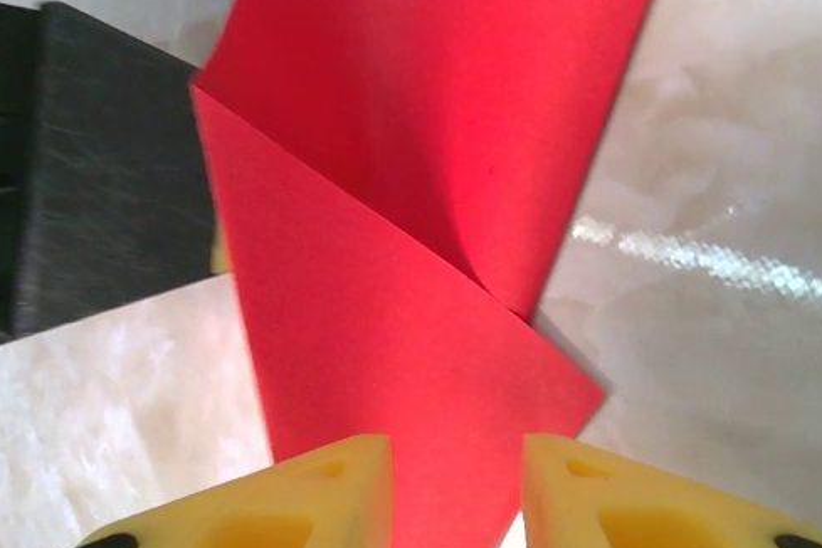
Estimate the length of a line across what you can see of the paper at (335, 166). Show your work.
Actual size ≈ 6.5 cm
Endpoints: (205, 142), (569, 211)
Apparent size = √((569 - 205)² + (211 - 142)²) = 370 px
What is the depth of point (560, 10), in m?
0.123
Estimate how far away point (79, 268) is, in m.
0.108
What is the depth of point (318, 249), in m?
0.120
